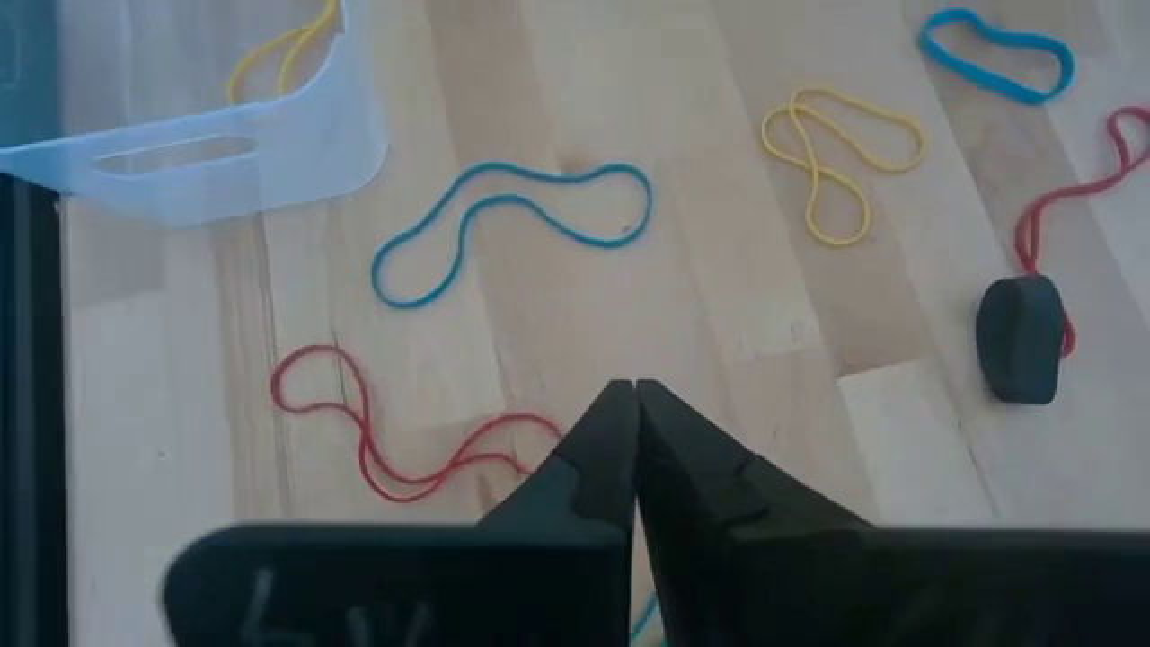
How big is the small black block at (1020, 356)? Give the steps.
Physical span ≈ 5.1 cm
Edge pixels: (1020, 277), (1020, 403)
Apparent span = 403 - 277 = 126 px
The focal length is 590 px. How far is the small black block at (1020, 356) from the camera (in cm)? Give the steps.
Distance from the camera = focal length · physical span / apparent span = 590 · 5.1 / 126 = 23.9 cm
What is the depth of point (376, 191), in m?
0.270
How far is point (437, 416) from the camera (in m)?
0.245
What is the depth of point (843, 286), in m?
0.259
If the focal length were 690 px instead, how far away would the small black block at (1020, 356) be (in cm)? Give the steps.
Distance from the camera = focal length · physical span / apparent span = 690 · 5.1 / 126 = 27.9 cm
